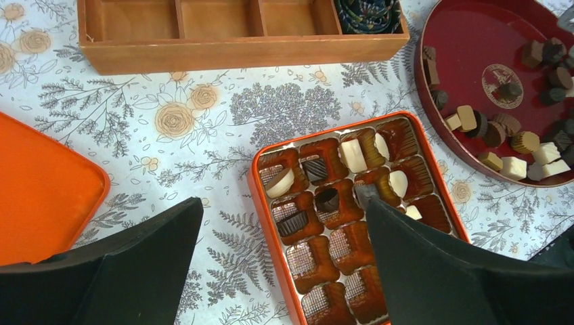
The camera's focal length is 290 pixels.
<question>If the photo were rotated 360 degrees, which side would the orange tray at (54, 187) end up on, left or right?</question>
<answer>left</answer>
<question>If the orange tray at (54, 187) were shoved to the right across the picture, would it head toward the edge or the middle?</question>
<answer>the middle</answer>
